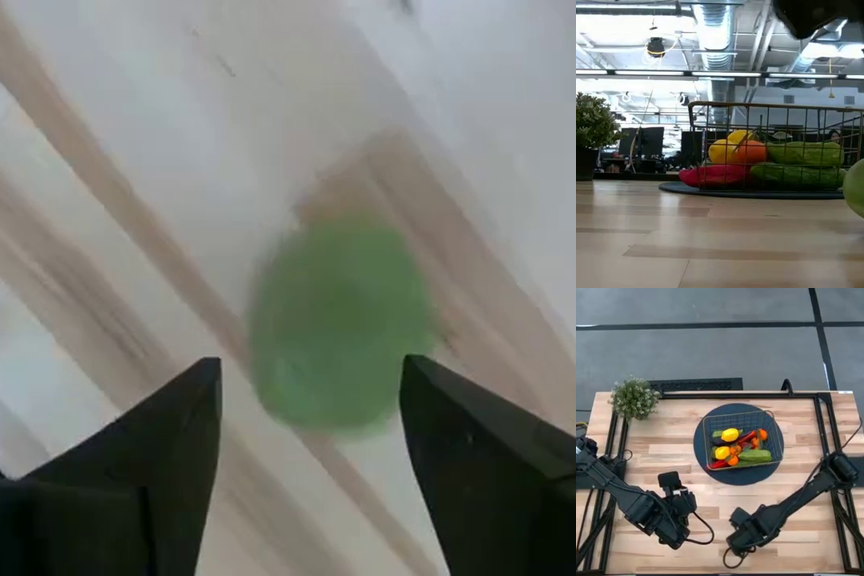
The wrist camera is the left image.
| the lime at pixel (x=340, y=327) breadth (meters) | 0.06 |
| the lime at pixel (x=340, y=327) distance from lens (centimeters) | 16 |
